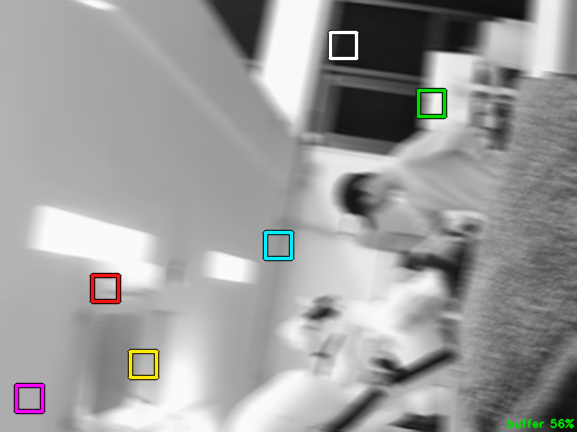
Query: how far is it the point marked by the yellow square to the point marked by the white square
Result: I get 4.13 metres.
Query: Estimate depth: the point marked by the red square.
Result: About 3.06 metres.
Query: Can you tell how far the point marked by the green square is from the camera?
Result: I'd estimate 5.32 metres.
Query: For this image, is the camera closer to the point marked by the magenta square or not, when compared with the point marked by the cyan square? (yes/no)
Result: Yes.
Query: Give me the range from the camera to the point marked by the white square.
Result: 6.50 metres, roughly.
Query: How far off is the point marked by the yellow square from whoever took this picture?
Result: 3.55 metres or so.
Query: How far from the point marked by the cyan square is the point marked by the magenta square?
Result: ~3.72 metres
